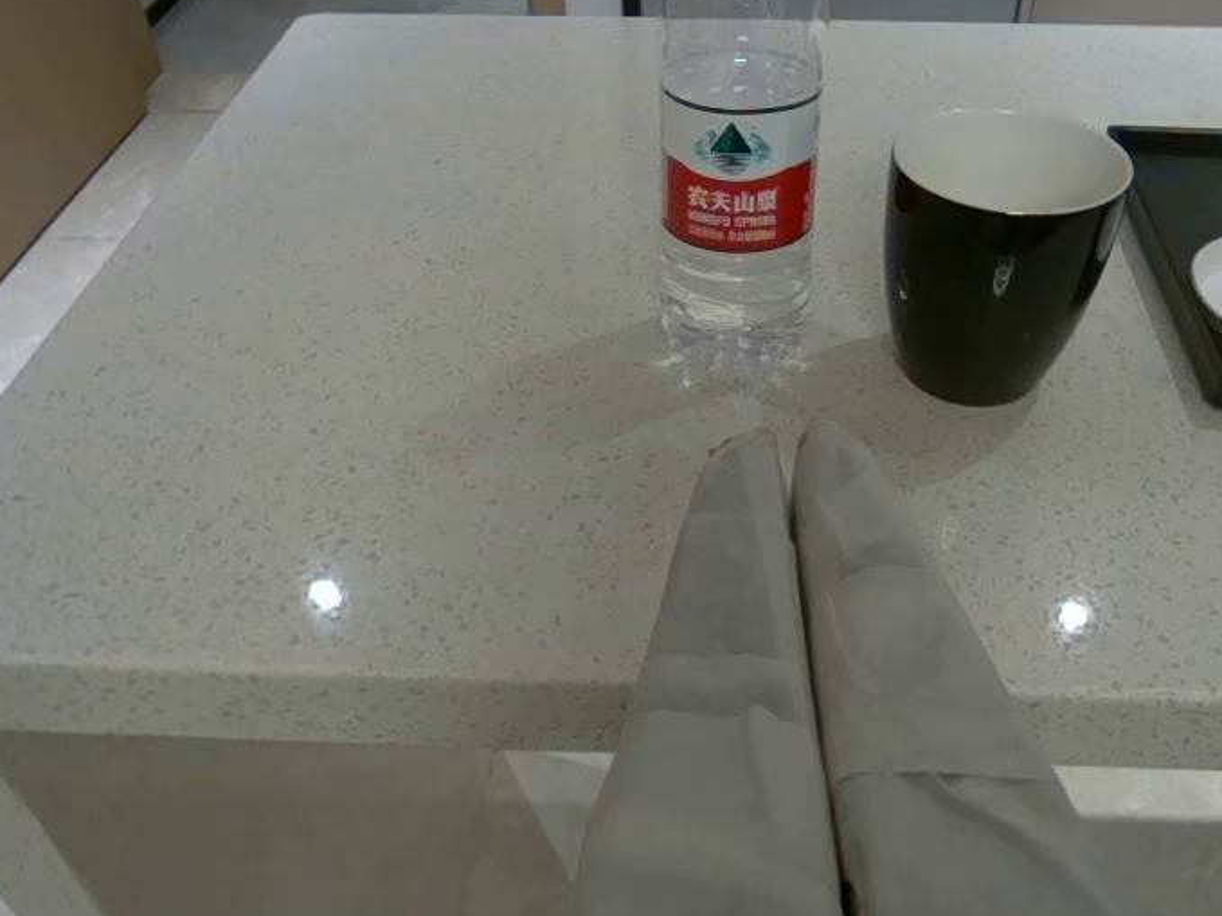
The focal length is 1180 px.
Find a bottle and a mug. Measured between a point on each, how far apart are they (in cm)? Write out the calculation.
Bottle: at (744, 9), depth ~ 41.5 cm
Mug: at (1008, 175), depth ~ 48.4 cm
Offset in the image plane ~ 12.0 cm
Depth offset = 48.4 - 41.5 = 6.9 cm
Total distance = sqrt(offset in the image plane**2 + depth offset**2) = sqrt(12.0**2 + 6.9**2) = 13.8 cm
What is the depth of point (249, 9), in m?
3.19
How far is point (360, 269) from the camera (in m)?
0.57
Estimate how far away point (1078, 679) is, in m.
0.39
